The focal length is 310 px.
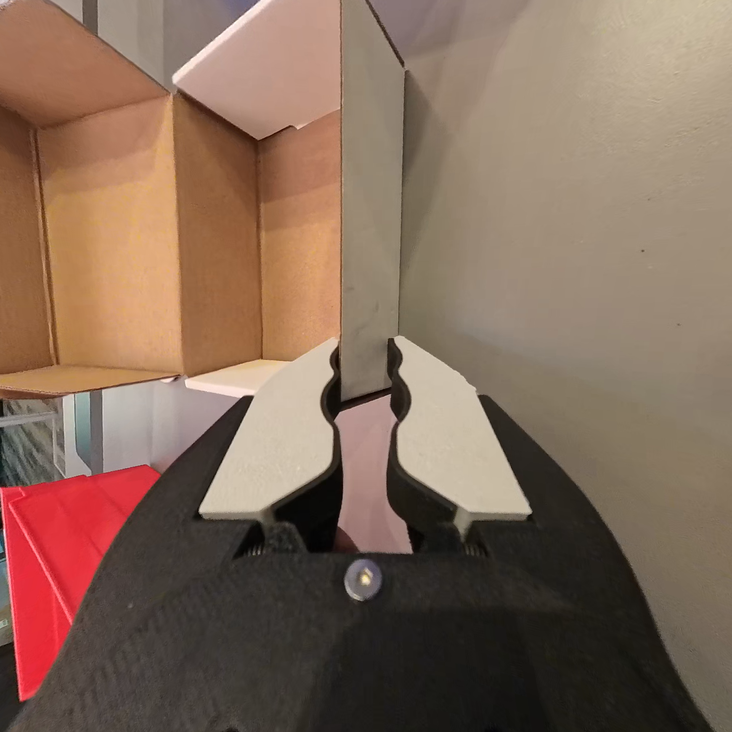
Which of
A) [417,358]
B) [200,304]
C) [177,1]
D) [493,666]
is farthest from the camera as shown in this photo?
[177,1]

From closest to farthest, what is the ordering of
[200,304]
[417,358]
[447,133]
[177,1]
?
[417,358], [447,133], [200,304], [177,1]

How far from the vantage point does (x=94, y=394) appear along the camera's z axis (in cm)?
42.0

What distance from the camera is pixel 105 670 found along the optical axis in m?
0.04

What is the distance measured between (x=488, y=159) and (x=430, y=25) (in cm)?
6.9

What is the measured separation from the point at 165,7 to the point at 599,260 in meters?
0.38

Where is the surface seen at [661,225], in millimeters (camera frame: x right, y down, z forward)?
(96, -45, 99)

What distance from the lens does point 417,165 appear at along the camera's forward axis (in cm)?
14.4

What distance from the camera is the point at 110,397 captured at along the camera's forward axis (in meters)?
0.39

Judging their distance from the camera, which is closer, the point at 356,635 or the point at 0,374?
the point at 356,635

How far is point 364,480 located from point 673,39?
0.681 ft

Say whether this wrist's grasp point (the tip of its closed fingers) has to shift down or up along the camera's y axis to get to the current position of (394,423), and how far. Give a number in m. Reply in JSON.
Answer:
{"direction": "down", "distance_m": 0.039}

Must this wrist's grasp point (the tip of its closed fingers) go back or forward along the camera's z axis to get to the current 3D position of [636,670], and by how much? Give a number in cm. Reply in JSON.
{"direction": "back", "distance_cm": 10.0}

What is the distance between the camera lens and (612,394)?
110 millimetres

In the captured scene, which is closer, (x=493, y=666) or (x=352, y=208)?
(x=493, y=666)

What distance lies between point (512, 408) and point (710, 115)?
0.11 meters

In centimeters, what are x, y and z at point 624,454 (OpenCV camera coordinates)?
(9.2, 3.1, 10.9)

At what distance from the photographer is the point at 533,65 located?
115 mm

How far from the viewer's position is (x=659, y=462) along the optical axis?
104 mm

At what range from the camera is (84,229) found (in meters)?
0.18

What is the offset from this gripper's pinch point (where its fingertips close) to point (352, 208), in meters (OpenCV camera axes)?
(-0.005, -0.048, -0.028)

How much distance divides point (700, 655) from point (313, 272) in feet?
0.73

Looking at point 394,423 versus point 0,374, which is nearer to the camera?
point 394,423

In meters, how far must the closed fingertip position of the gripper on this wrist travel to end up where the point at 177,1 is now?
0.33

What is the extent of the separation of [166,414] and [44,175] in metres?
0.20

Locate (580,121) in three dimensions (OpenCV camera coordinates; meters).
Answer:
(0.076, -0.087, 0.109)

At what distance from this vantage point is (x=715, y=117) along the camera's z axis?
91 mm
